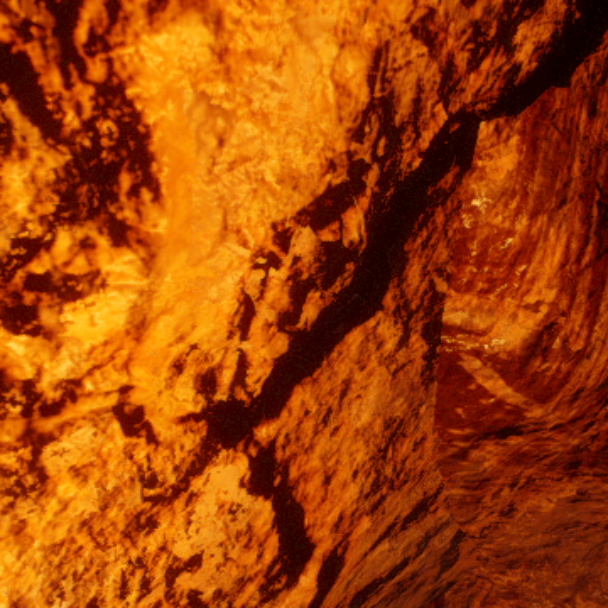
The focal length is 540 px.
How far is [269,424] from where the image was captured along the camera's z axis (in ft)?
3.58

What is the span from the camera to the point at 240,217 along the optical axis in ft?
2.78

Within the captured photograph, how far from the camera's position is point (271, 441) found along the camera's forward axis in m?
1.11

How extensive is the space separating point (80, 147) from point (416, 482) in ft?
4.10

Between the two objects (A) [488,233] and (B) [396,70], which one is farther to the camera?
(A) [488,233]

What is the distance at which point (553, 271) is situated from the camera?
3.69ft

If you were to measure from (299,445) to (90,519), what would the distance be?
42 cm

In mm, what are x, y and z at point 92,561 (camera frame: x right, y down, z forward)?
(-356, 443, 934)

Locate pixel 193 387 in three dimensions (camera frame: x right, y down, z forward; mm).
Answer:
(-187, 150, 965)

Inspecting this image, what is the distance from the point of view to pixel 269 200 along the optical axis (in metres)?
0.86

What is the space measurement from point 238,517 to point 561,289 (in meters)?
0.86

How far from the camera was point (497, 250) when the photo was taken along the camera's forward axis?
1.10m

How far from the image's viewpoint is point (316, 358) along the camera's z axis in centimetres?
108

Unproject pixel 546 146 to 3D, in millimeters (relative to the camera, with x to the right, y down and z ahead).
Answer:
(477, -305, 1042)

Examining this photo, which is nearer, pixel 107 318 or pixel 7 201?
pixel 7 201

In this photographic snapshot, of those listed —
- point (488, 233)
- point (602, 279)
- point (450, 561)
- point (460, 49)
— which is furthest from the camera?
point (450, 561)

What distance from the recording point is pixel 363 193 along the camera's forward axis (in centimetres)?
93

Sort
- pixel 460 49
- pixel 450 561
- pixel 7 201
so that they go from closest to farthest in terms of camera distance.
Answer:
pixel 7 201
pixel 460 49
pixel 450 561

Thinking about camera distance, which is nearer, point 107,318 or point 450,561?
point 107,318

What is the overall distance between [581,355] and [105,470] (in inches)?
41.5

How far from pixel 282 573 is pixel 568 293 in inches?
37.1

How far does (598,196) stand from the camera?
113 cm

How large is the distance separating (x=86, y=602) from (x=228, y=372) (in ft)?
1.54
